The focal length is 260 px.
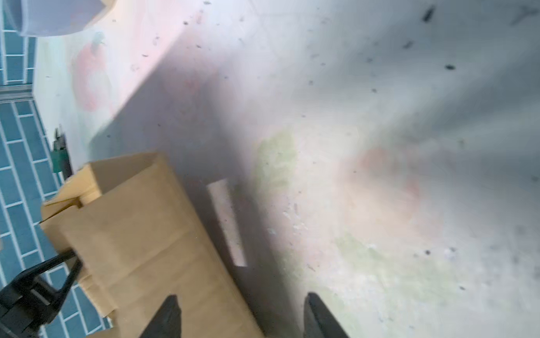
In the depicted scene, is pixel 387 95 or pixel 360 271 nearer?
pixel 387 95

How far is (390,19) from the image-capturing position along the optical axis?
0.107 metres

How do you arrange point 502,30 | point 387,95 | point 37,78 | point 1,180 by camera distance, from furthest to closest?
1. point 1,180
2. point 37,78
3. point 387,95
4. point 502,30

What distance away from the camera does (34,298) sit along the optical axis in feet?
0.960

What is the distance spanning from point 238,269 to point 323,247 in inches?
3.51

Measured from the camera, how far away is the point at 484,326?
0.119 m

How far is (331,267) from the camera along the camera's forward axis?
0.157 meters

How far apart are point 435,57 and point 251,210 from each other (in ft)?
0.424

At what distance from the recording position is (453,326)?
126 mm

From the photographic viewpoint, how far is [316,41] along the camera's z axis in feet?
0.417

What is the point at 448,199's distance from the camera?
113 millimetres

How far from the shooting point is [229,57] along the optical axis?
0.163 m

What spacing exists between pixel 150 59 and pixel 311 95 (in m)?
0.165

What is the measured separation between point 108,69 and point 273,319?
0.984 ft

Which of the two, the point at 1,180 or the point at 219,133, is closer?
the point at 219,133

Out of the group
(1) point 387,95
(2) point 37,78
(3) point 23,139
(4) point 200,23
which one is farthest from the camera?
(3) point 23,139

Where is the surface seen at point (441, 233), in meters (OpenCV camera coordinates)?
(0.068, 0.024, 0.118)

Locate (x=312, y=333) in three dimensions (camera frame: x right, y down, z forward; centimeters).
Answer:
(1.2, 4.7, 8.7)

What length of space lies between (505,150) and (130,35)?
0.909 feet

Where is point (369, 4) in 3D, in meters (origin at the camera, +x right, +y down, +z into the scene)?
(0.039, -0.063, 0.110)

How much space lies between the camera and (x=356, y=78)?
121 millimetres

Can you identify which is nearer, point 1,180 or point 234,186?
point 234,186
